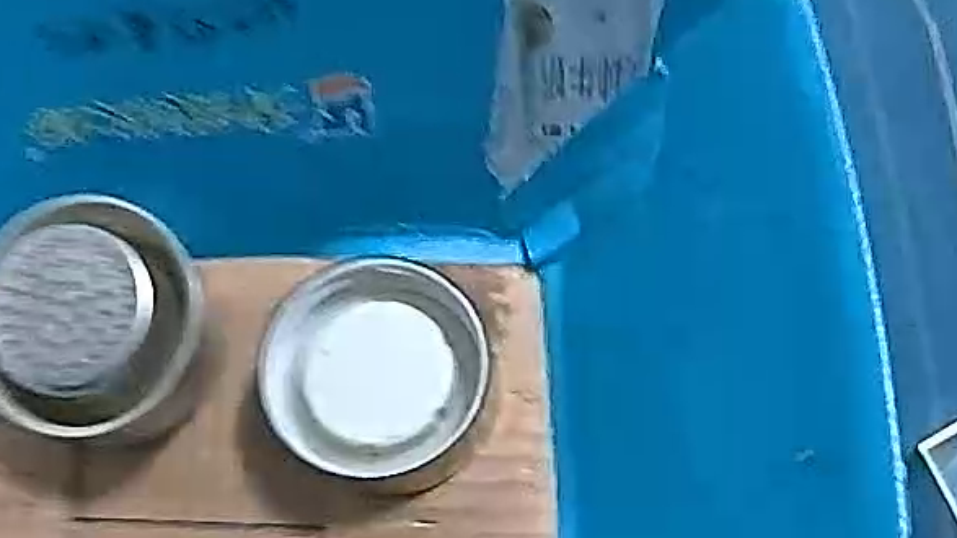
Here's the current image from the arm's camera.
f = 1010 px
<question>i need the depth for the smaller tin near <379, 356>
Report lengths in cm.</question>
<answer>It's 28.0 cm away.</answer>
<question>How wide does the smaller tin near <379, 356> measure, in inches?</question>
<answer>Somewhere near 2.6 in.</answer>
